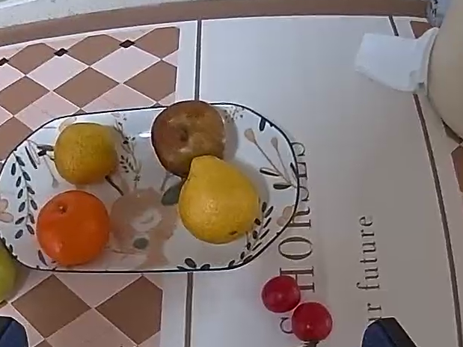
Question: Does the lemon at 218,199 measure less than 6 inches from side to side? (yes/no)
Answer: yes

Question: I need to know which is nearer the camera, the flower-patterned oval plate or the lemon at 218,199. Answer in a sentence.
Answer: The lemon is nearer.

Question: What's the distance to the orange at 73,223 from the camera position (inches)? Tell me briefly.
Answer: Close to 13.9 inches.

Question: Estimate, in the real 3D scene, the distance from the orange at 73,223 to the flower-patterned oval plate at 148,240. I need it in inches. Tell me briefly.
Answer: About 2.7 inches apart.

